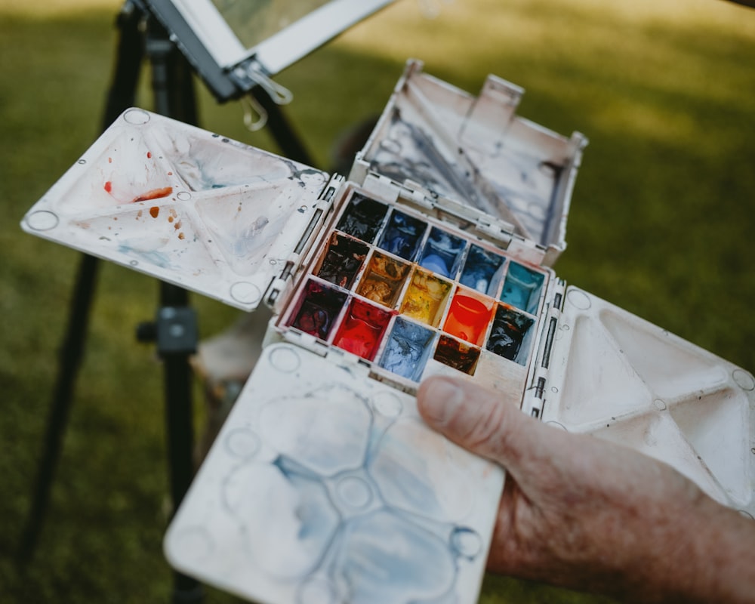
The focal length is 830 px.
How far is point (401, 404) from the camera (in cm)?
28.1
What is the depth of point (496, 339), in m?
0.31
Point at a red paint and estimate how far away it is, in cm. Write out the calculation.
Location: (362, 329)
Edges: (352, 352), (373, 306)
Size in the image = √((373 − 352)² + (352 − 306)²) = 51 px
Real size ≈ 1.9 cm
Distance from the camera = focal length × real size / size in the image = 830 × 1.9 / 51 = 30.9 cm
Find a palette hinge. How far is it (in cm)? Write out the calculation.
Location: (552, 322)
Edges: (543, 369), (560, 278)
Size in the image = √((560 − 543)² + (369 − 278)²) = 93 px
Real size ≈ 3.4 cm
Distance from the camera = focal length × real size / size in the image = 830 × 3.4 / 93 = 30.3 cm
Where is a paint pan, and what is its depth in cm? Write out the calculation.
Location: (407, 349)
Edges: (401, 376), (414, 322)
Size in the image = √((414 − 401)² + (376 − 322)²) = 56 px
Real size ≈ 2.0 cm
Distance from the camera = focal length × real size / size in the image = 830 × 2.0 / 56 = 29.6 cm
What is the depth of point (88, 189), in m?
0.29
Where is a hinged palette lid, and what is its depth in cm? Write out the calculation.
Location: (183, 206)
Edges: (49, 190), (316, 220)
Size in the image = √((316 − 49)² + (220 − 190)²) = 269 px
Real size ≈ 9.6 cm
Distance from the camera = focal length × real size / size in the image = 830 × 9.6 / 269 = 29.6 cm
